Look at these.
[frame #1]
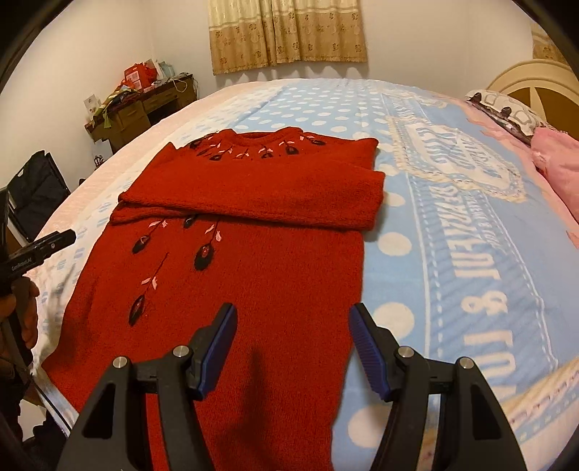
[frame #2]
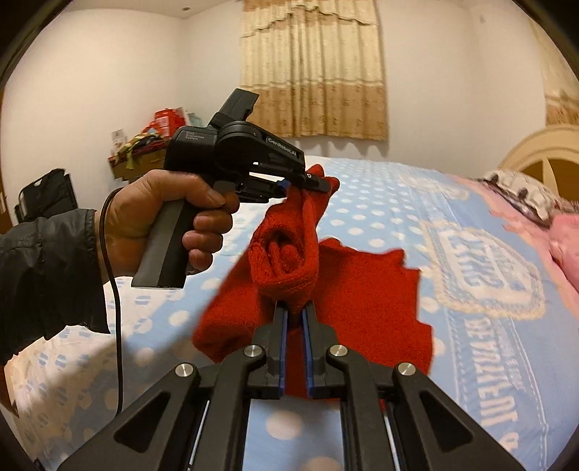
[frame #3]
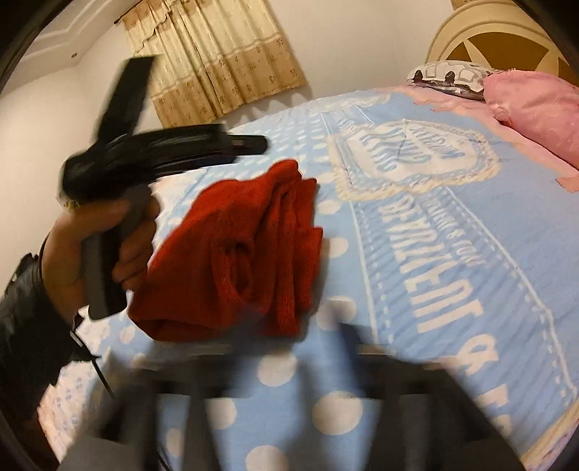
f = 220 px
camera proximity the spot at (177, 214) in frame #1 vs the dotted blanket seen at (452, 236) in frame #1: the dotted blanket seen at (452, 236) in frame #1
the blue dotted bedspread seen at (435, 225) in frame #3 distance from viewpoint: 7.2 inches
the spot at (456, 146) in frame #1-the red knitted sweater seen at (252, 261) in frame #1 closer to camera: the red knitted sweater seen at (252, 261) in frame #1
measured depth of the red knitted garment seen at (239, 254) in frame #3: 6.4 inches
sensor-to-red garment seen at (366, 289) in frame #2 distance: 10.5 inches
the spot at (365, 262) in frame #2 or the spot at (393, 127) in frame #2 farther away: the spot at (393, 127) in frame #2
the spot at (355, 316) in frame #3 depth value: 6.0 inches
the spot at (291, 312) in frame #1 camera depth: 6.2 inches
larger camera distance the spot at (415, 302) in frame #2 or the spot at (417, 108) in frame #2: the spot at (417, 108) in frame #2
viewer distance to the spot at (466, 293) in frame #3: 4.6 inches
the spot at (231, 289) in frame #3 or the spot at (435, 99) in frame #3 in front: the spot at (231, 289) in frame #3
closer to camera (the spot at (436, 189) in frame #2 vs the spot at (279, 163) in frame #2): the spot at (279, 163) in frame #2
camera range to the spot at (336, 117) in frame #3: 23.0 inches
